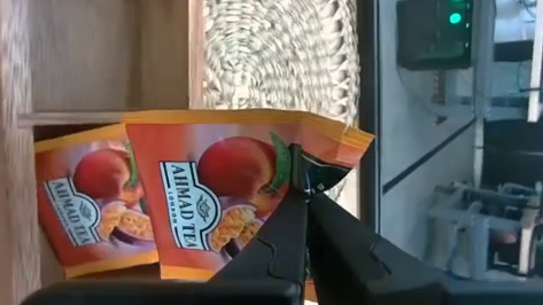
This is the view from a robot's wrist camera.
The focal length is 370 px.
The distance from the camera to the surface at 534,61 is 2236 millimeters.
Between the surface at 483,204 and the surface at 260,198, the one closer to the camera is the surface at 260,198.
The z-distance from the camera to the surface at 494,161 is 3327 millimeters.
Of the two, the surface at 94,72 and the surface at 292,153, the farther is the surface at 94,72.
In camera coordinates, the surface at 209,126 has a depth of 108 millimeters.
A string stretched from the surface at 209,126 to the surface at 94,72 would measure 95 millimeters.
